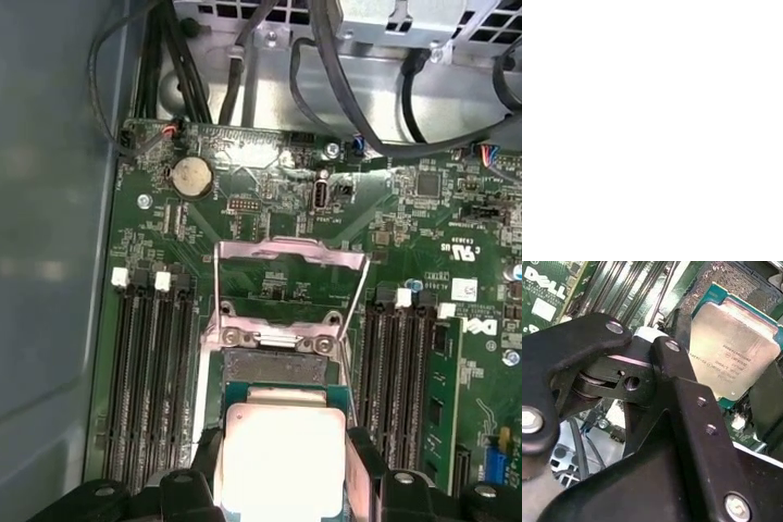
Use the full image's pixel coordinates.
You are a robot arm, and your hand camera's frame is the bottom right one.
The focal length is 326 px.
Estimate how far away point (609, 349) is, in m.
0.097
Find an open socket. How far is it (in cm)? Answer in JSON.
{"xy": [748, 270], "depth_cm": 18.9}
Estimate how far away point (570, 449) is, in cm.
30.1
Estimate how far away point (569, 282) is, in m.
0.199
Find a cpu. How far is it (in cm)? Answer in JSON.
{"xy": [734, 348], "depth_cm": 14.7}
